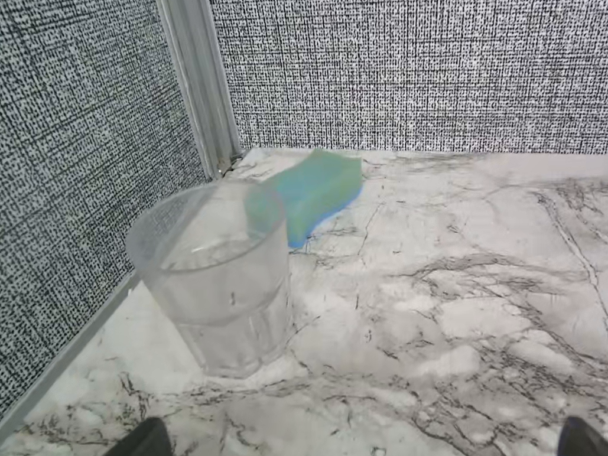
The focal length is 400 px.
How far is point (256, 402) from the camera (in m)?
0.23
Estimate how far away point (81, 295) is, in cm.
35.0
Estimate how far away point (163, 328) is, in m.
0.28
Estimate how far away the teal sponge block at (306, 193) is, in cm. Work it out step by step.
Actual size ~ 6.0 cm
Endpoints: (284, 169), (327, 217)
Apparent size = sqrt((327 - 284)**2 + (217 - 169)**2) = 64 px
Distance from the camera = focal length * actual size / apparent size = 400 * 6.0 / 64 = 37.5 cm
